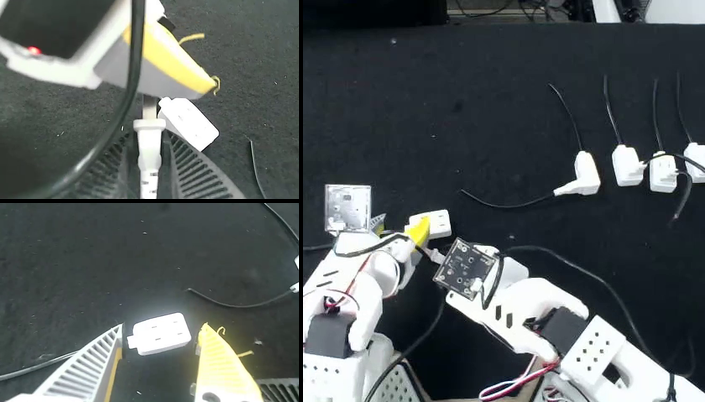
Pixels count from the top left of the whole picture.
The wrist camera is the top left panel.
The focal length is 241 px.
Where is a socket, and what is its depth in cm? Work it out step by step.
Location: (189, 122)
Edges: (160, 99), (209, 143)
Apparent size = √((209 − 160)² + (143 − 99)²) = 66 px
True size ≈ 5.5 cm
Depth = focal length × true size ÷ apparent size = 241 × 5.5 ÷ 66 = 20.1 cm
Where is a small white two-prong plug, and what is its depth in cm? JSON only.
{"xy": [149, 161], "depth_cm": 12.0}
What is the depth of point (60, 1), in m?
0.07
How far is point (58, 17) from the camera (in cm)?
7.3
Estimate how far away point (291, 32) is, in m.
0.33
